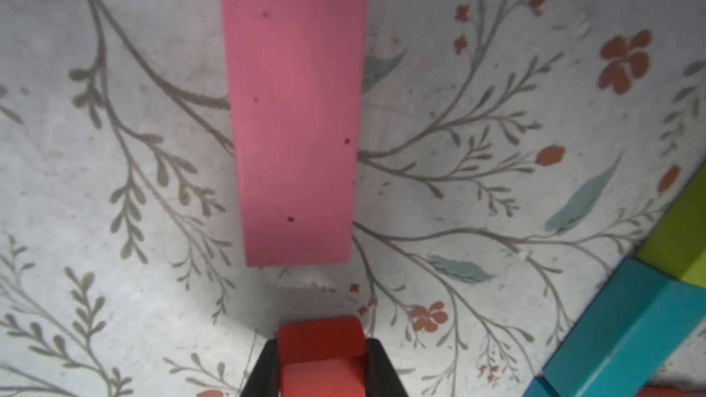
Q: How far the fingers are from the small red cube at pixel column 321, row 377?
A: 0.008 m
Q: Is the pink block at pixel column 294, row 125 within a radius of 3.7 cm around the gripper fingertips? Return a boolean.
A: false
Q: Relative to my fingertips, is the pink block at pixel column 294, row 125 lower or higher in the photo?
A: higher
